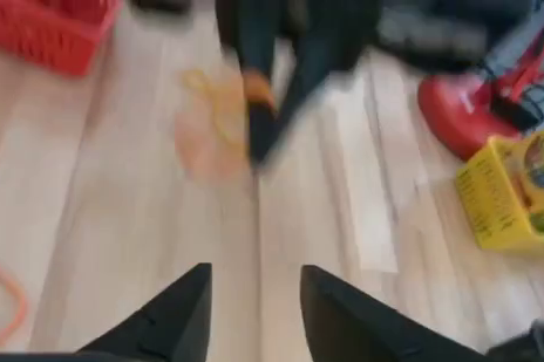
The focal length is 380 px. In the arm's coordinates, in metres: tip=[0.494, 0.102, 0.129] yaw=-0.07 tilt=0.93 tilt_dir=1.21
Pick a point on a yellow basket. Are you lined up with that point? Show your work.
Yellow basket: at (529, 192)
Where the gripper would land, going straight down: (159, 353)
Error right in the image ≈ 0.323 m
Error up in the image ≈ 0.155 m
Image right, in the arm's axes = (cos(yaw), sin(yaw)) = (cos(-0.07), sin(-0.07)) = (0.998, -0.070)
Image up, in the arm's axes = (-sin(yaw), cos(yaw)) = (0.070, 0.998)
Move = error right × image right + error up × image up = 0.323 × (0.998, -0.070) + 0.155 × (0.070, 0.998) = (0.333, 0.132) m
Goal = tip + move = (0.494, 0.102) + (0.333, 0.132) = (0.827, 0.234) m
Length of the move = √(0.333² + 0.132²) = 0.358 m
Lined up (within 0.02 m)? 0.358 ≥ 0.02, so no
